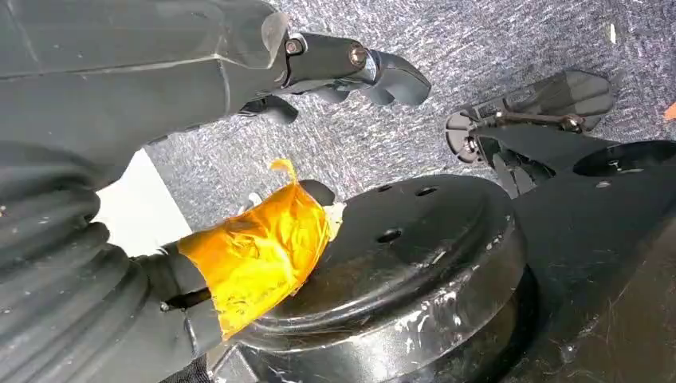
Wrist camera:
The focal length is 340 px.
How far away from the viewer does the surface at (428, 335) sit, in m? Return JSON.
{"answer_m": 0.081}
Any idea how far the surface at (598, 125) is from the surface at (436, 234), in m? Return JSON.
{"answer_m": 0.489}
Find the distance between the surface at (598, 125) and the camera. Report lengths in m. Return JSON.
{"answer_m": 0.454}
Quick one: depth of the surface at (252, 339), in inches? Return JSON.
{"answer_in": 3.8}
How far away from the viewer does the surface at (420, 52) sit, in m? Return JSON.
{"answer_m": 0.524}
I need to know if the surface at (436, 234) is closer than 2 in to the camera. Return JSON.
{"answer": false}
